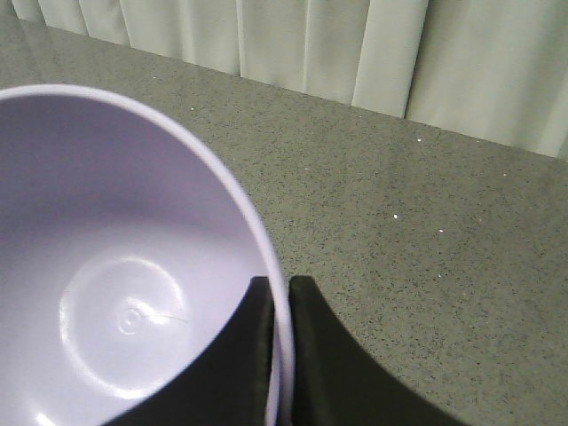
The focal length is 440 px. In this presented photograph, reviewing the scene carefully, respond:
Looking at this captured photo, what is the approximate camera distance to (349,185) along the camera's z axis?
62.0 cm

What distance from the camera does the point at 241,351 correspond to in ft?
0.258

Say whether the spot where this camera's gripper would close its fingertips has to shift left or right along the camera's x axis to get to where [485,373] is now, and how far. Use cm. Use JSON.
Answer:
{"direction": "right", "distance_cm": 19.2}

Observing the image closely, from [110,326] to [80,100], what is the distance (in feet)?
0.276

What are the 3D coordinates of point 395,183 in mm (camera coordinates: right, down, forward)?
(159, -22, 624)

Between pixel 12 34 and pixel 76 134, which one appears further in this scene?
pixel 12 34

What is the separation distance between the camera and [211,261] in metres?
0.153

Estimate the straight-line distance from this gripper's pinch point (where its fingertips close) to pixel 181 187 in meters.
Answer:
0.051

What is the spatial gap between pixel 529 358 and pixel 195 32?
2.460ft

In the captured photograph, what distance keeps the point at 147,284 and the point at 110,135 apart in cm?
6.0

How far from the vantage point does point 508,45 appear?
624 millimetres

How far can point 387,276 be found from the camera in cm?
50.2

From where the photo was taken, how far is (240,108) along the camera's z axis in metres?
0.768

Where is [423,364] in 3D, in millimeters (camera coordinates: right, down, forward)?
(135, 160, 425)

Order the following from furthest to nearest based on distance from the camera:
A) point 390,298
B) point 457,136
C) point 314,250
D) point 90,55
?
point 90,55 → point 457,136 → point 314,250 → point 390,298

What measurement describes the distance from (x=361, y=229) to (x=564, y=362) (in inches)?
9.75

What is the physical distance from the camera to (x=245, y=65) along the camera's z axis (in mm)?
830

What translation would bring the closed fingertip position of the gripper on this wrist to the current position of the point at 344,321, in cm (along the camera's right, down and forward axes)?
(6.4, 9.8, 33.7)

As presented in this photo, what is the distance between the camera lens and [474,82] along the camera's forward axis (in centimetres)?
67.8

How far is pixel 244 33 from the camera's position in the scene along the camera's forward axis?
78.4 cm

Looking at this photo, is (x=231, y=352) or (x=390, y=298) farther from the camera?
(x=390, y=298)

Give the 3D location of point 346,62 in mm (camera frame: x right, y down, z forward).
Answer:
(107, -231, 743)

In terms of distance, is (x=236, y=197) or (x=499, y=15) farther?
(x=499, y=15)

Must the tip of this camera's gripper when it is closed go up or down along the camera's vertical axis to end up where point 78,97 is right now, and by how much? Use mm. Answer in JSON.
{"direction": "up", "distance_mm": 57}

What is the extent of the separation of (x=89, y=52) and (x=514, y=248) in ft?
2.839

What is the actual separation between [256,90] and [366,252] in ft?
1.377

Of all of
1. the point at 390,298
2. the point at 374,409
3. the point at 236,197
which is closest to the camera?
the point at 374,409
